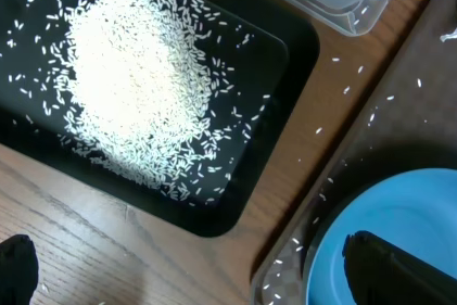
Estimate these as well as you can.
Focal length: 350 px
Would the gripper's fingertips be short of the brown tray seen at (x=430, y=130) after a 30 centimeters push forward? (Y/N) N
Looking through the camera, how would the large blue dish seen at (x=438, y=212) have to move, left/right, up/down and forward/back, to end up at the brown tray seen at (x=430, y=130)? left by 0.5 centimeters, up by 7.4 centimeters, forward by 0.3 centimeters
